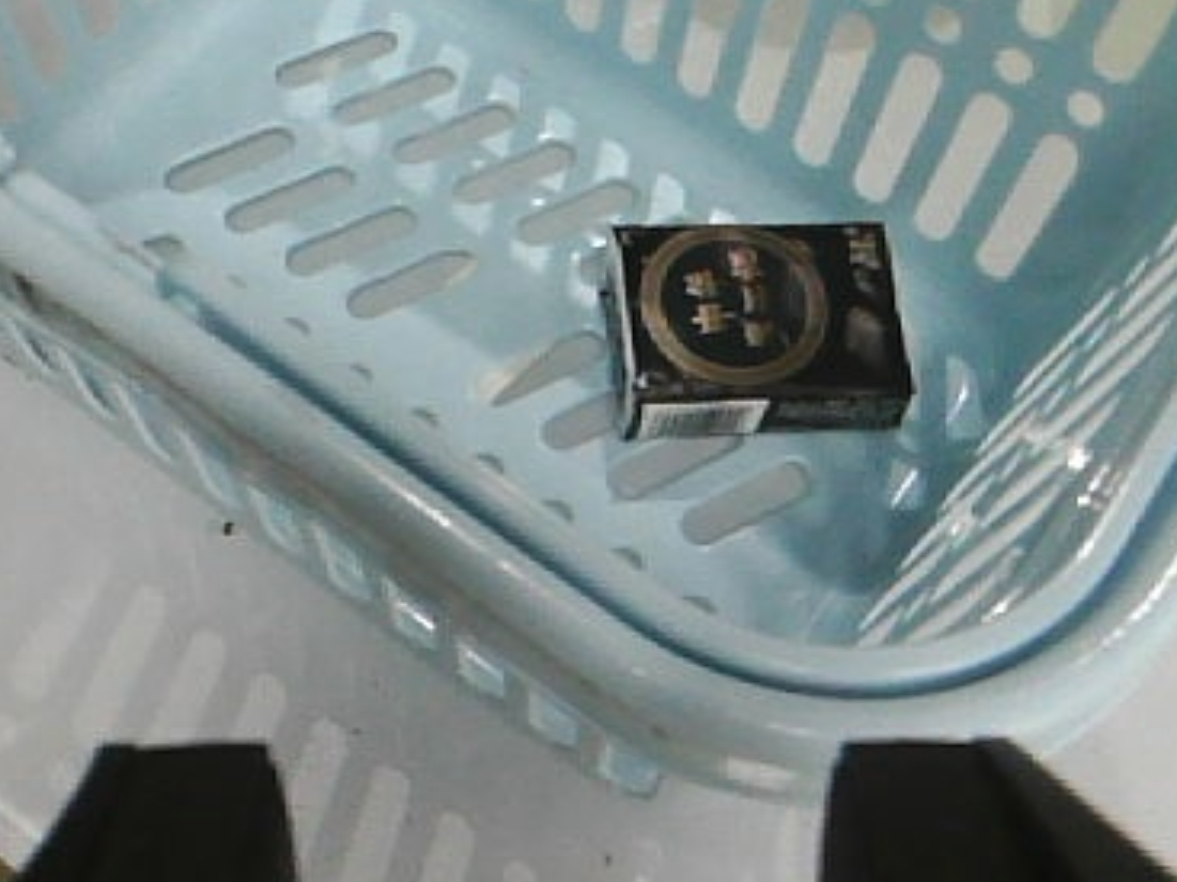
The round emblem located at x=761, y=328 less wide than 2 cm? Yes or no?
no
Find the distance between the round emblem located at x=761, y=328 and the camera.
Depth: 399 mm.
